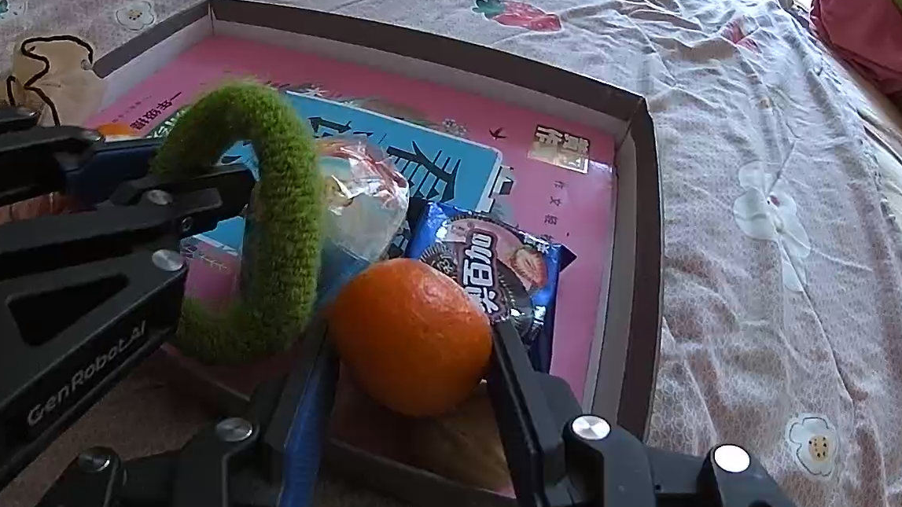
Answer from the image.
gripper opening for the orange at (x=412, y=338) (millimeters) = 38
